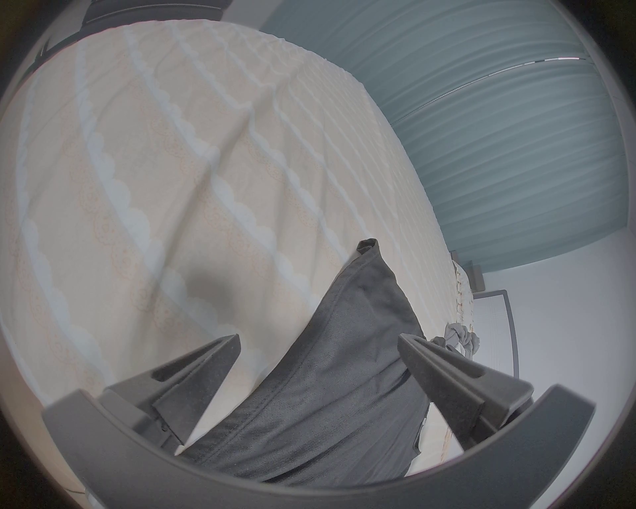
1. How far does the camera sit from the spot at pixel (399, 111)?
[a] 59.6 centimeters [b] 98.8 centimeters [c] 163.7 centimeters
b
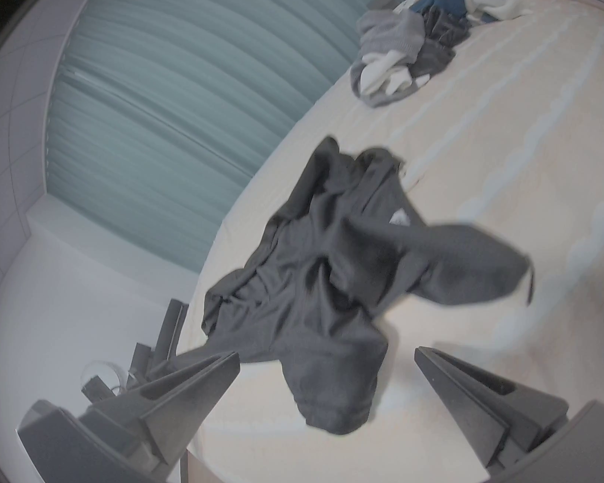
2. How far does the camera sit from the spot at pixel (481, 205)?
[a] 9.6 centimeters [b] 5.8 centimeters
a
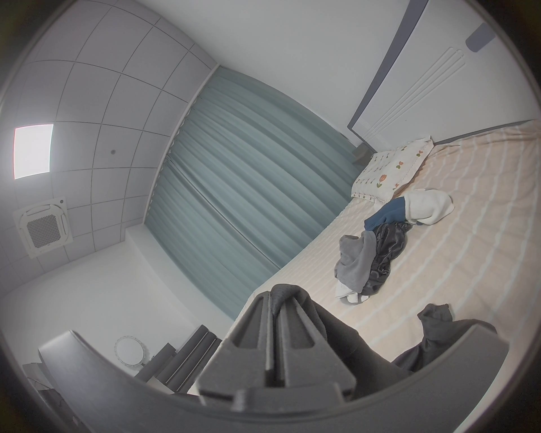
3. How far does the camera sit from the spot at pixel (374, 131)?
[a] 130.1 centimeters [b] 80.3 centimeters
b
